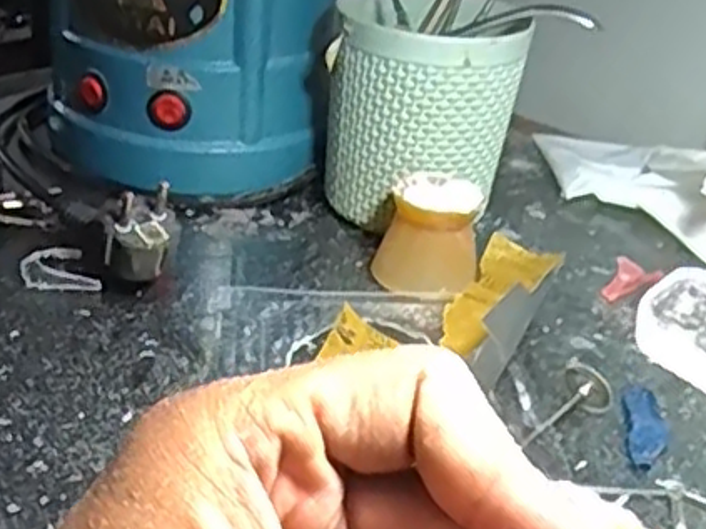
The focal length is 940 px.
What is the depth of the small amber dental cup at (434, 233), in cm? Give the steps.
Opposite edges: (426, 173), (426, 294)
True span ≈ 5.9 cm
Span in the image = 294 − 173 = 121 px
Depth = focal length × true span ÷ span in the image = 940 × 5.9 ÷ 121 = 45.8 cm
